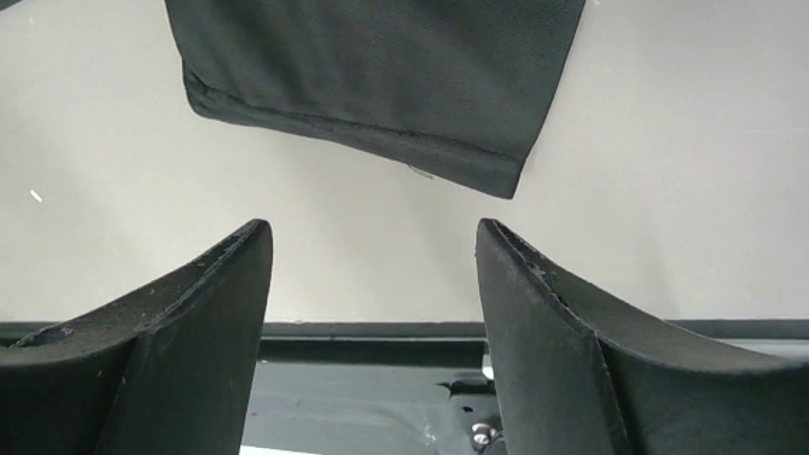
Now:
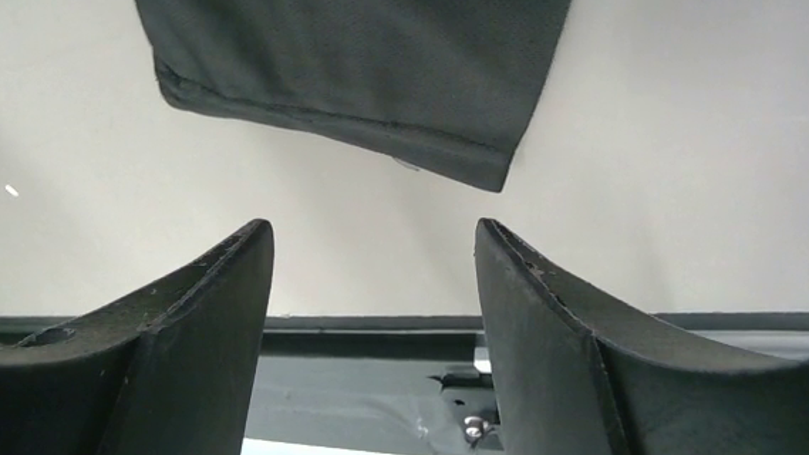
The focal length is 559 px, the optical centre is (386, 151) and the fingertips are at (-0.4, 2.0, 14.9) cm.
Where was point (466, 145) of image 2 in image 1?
[479, 154]
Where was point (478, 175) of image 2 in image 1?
[490, 182]
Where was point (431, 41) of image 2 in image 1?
[447, 55]
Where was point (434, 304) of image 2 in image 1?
[443, 311]
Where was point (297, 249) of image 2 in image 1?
[310, 256]
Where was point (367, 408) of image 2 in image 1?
[375, 416]
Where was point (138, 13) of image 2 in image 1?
[170, 26]
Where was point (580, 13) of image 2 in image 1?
[589, 28]
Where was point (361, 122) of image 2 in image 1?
[379, 131]
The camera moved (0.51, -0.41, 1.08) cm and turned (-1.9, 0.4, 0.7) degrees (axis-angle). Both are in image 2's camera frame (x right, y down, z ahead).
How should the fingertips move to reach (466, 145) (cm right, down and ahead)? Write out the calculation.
Same point in image 1: (479, 154)
Lens distortion: small
Corrected for the turn = (479, 154) rotated by (1.9, -0.4, -0.7) degrees = (475, 134)
Disparity in y = 134 − 145 = -11 px
Pixels from centre = 134 − 151 = -17 px
Depth = (focal length × move down − pixels from centre × move ahead) ÷ disparity = (559 × (-0.41) − (-17) × 1.08) ÷ (-11) = (-229.19 − (-18.36)) ÷ (-11) = -210.83 ÷ (-11) = 19.2 cm
Right of the camera = (x − centre x) × depth ÷ focal length = (466 − 386) × 19.2 ÷ 559 = 2.7 cm
Down from the camera = (y − centre y) × depth ÷ focal length = (145 − 151) × 19.2 ÷ 559 = -0.2 cm
Offset = (right, down, depth) − fingertips = (2.7, -0.2, 19.2) − (-0.4, 2.0, 14.9) = (3.1, -2.2, 4.3) cm
Between the fingers? no
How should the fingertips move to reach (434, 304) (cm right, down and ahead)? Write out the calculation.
Same point in image 1: (443, 311)
Lens distortion: small
Corrected for the turn = (443, 311) rotated by (1.9, -0.4, -0.7) degrees = (440, 290)
Disparity in y = 290 − 304 = -14 px
Pixels from centre = 290 − 151 = 139 px
Depth = (focal length × move down − pixels from centre × move ahead) ÷ disparity = (559 × (-0.41) − 139 × 1.08) ÷ (-14) = (-229.19 − 150.12) ÷ (-14) = -379.31 ÷ (-14) = 27.1 cm
Right of the camera = (x − centre x) × depth ÷ focal length = (434 − 386) × 27.1 ÷ 559 = 2.3 cm
Down from the camera = (y − centre y) × depth ÷ focal length = (304 − 151) × 27.1 ÷ 559 = 7.4 cm
Offset = (right, down, depth) − fingertips = (2.3, 7.4, 27.1) − (-0.4, 2.0, 14.9) = (2.7, 5.4, 12.2) cm
Between the fingers? no
